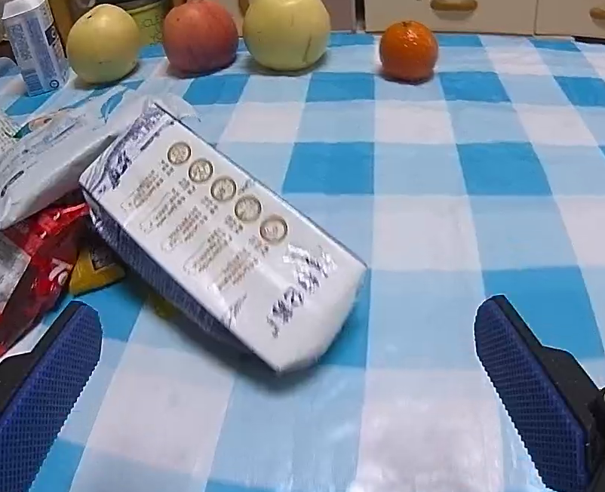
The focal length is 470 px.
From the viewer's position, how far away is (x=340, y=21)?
126.6 cm

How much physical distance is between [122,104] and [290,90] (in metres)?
0.167

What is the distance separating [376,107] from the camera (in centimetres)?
34.3

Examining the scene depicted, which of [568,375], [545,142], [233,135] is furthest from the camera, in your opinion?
[233,135]

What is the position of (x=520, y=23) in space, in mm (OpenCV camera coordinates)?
(689, -665, 1210)

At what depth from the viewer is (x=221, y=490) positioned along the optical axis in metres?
0.161

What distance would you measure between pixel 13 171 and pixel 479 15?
1.380m

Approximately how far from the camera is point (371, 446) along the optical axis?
17.0 cm

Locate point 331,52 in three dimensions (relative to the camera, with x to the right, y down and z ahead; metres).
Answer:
(0.029, -0.187, 0.424)

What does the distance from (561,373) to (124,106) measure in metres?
0.245

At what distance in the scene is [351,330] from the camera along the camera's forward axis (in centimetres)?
20.9

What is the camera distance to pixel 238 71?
0.413 m

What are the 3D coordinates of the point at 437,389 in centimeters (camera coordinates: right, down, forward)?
(5.6, 6.1, 18.3)

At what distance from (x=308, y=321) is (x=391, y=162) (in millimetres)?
152

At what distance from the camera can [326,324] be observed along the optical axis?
7.06 inches

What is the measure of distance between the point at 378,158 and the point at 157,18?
1.439 meters

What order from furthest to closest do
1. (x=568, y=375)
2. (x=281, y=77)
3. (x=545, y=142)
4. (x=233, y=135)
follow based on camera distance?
1. (x=281, y=77)
2. (x=233, y=135)
3. (x=545, y=142)
4. (x=568, y=375)

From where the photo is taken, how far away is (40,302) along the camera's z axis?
216 mm

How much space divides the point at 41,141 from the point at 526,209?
11.38 inches

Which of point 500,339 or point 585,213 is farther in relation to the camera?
point 585,213

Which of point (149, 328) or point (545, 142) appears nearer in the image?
point (149, 328)

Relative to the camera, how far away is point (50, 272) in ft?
0.725

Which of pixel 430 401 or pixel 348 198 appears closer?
pixel 430 401
